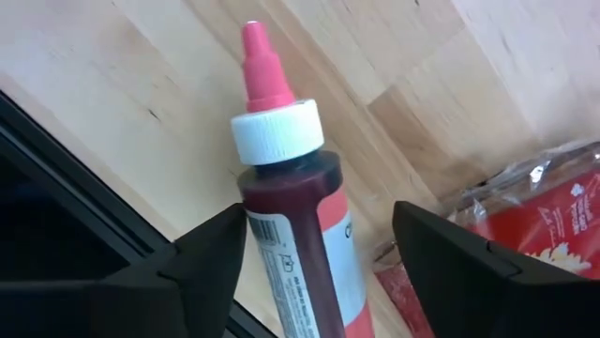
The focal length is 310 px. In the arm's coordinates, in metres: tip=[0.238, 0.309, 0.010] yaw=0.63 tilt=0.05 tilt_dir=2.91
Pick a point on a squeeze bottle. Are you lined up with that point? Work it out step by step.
Squeeze bottle: at (295, 234)
Spot straight below the gripper: (329, 220)
Gap right in the image ≈ -0.011 m
Gap up in the image ≈ 0.008 m (as if seen from straight overhead; perspective puts the point's pixel below the landing spot)
Image right, in the arm's axes = (cos(yaw), sin(yaw)) = (cos(0.63), sin(0.63)) = (0.808, 0.589)
Image up, in the arm's axes = (-sin(yaw), cos(yaw)) = (-0.589, 0.808)
Move = gap right * image right + gap up * image up = -0.011 * (0.808, 0.589) + 0.008 * (-0.589, 0.808) = (-0.014, 0.000) m
Goal = tip + move = (0.238, 0.309) + (-0.014, 0.000) = (0.224, 0.309) m
Distance to move = sqrt((-0.014)^2 + 0.000^2) = 0.014 m
Lined up (within 0.02 m)? 0.014 < 0.02, so yes
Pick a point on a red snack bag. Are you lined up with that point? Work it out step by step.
Red snack bag: at (525, 216)
Spot straight below the gripper: (329, 220)
Gap right in the image ≈ 0.075 m
Gap up in the image ≈ 0.000 m
Image right, in the arm's axes = (cos(yaw), sin(yaw)) = (cos(0.63), sin(0.63)) = (0.808, 0.589)
Image up, in the arm's axes = (-sin(yaw), cos(yaw)) = (-0.589, 0.808)
Move = gap right * image right + gap up * image up = 0.075 * (0.808, 0.589) + 0.000 * (-0.589, 0.808) = (0.061, 0.044) m
Goal = tip + move = (0.238, 0.309) + (0.061, 0.044) = (0.299, 0.353) m
Distance to move = sqrt(0.061^2 + 0.044^2) = 0.075 m
Lined up (within 0.02 m)? 0.075 >= 0.02, so no
